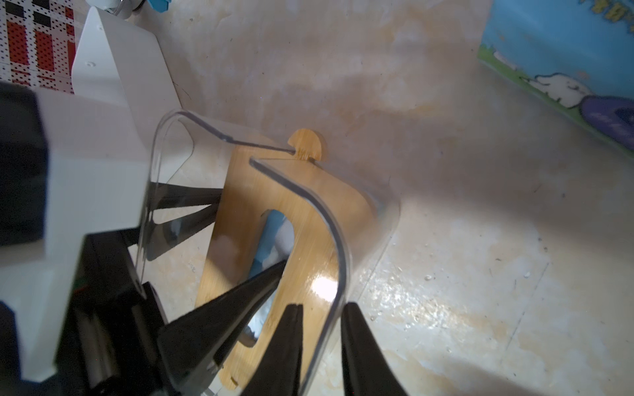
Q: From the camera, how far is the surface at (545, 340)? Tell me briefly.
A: Estimated at 0.130 m.
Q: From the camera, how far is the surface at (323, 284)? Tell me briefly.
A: Estimated at 0.123 m.
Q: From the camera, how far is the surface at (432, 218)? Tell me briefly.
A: Estimated at 0.154 m.
